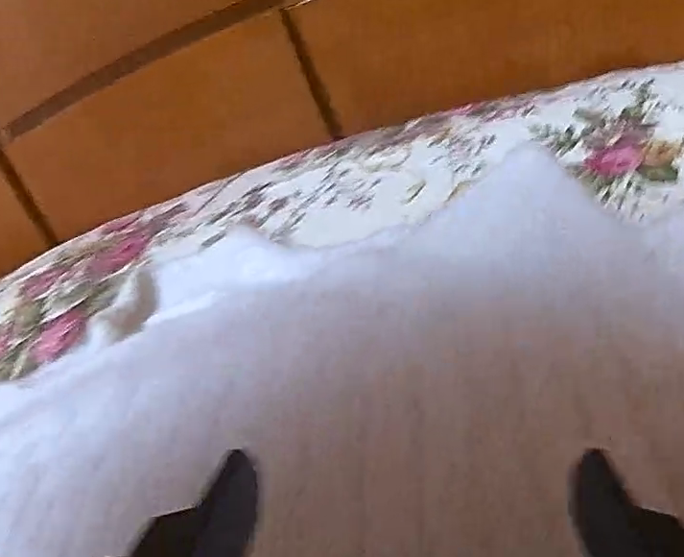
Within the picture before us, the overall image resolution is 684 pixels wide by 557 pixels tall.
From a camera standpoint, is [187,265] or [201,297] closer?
[201,297]

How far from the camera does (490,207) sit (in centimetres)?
26.3

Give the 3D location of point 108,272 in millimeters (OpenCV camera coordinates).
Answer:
(-184, -7, 440)

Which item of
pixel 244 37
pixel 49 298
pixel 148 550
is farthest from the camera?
pixel 244 37

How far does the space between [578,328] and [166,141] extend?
19.37 inches

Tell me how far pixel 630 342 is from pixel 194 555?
0.503 ft

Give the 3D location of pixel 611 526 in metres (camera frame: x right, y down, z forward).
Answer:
(0.046, 0.042, 0.087)

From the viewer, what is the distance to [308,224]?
0.355 metres

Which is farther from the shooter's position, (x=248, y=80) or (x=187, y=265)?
(x=248, y=80)

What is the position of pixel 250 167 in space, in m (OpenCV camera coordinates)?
(-0.093, -0.112, 0.584)

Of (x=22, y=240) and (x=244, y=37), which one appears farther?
(x=22, y=240)

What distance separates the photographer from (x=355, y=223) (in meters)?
0.335

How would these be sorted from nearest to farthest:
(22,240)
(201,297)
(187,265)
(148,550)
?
(148,550) < (201,297) < (187,265) < (22,240)

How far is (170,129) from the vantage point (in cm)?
57.0

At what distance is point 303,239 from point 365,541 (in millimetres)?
210

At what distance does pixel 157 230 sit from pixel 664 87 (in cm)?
40.1

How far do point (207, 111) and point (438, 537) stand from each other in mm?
492

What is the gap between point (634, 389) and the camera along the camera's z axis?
16.4 cm

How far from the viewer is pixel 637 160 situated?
0.940 ft

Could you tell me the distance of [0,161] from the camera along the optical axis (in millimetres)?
614

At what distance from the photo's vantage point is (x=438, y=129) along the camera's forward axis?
41.2 centimetres

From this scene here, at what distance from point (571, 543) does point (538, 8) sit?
0.454 m

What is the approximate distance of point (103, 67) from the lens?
0.536m
